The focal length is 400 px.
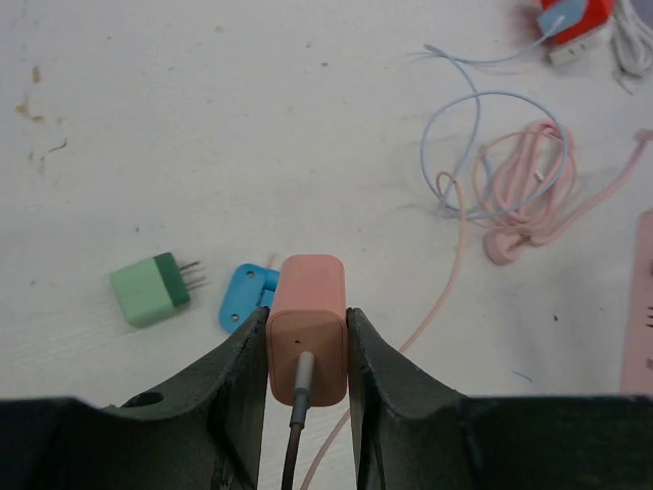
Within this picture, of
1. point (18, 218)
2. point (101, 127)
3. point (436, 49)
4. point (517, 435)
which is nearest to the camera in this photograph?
point (517, 435)

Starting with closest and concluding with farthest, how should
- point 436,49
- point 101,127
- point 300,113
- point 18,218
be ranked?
1. point 18,218
2. point 101,127
3. point 300,113
4. point 436,49

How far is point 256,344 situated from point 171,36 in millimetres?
366

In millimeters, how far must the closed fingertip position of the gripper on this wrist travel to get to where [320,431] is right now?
199

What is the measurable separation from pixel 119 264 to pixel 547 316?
399mm

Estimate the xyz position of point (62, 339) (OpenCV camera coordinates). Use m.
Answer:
(-0.189, 0.064, 0.275)

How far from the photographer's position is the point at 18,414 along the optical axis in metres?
0.03

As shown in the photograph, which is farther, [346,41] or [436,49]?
[436,49]

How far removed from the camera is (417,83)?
0.44m

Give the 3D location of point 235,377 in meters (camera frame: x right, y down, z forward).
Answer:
(-0.021, 0.028, 0.086)

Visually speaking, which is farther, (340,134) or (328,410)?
(340,134)

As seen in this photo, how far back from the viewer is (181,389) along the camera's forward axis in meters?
0.08

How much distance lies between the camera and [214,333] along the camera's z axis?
0.31 metres

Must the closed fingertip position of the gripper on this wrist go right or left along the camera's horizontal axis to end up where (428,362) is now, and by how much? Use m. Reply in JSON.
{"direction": "right", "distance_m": 0.092}

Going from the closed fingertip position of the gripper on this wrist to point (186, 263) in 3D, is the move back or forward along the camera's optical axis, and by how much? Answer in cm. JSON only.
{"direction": "forward", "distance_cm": 16.6}

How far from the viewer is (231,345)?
10.6 cm

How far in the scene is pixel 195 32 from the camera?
377 millimetres

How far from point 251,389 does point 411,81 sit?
425mm

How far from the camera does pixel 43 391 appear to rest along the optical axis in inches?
10.38

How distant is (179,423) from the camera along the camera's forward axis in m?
0.05

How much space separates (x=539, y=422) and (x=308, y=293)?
0.348 feet

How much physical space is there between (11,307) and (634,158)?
0.69m

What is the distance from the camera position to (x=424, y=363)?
0.35m

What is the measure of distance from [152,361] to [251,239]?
120mm

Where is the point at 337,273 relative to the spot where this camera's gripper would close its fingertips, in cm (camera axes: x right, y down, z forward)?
(1.0, -1.5, 0.5)

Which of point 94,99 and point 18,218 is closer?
point 18,218

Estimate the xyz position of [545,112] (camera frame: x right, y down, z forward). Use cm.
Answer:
(26.5, -16.9, 49.2)
